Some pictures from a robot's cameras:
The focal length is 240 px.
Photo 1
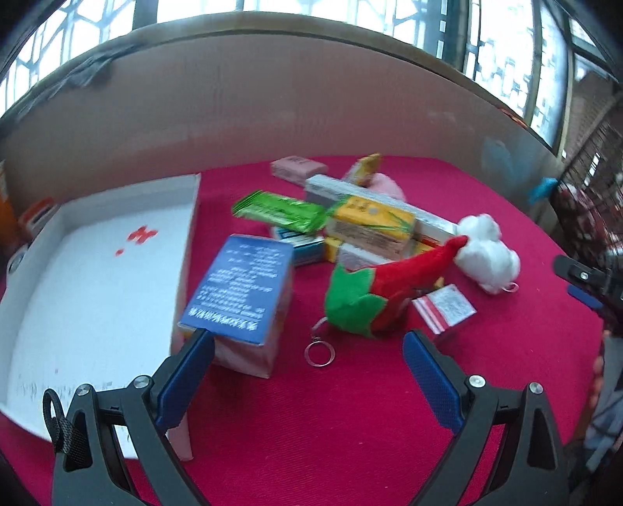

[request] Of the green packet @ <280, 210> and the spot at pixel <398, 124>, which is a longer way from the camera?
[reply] The spot at pixel <398, 124>
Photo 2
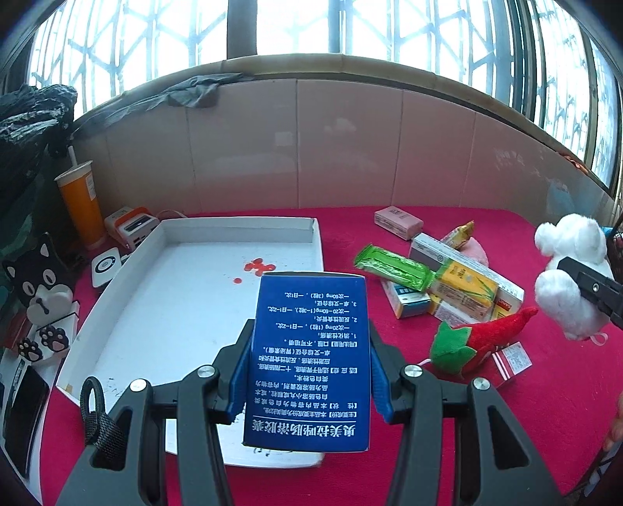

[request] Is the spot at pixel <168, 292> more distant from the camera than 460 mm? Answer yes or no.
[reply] No
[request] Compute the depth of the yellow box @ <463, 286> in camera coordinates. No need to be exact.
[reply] 204 mm
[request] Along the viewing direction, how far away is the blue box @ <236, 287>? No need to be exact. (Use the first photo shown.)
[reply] 128 mm
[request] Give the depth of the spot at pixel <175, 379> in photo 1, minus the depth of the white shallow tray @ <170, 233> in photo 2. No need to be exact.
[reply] -267 mm
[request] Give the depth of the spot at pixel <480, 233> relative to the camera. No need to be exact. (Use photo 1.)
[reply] 195 mm
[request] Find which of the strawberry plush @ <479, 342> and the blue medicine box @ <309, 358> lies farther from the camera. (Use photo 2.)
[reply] The strawberry plush
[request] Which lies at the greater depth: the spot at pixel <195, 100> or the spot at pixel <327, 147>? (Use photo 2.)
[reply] The spot at pixel <327, 147>
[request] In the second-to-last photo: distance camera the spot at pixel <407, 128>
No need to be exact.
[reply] 462 mm
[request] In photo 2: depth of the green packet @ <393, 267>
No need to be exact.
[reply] 253 mm
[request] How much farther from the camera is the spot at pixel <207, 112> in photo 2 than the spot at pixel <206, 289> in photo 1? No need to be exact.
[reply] 196 mm
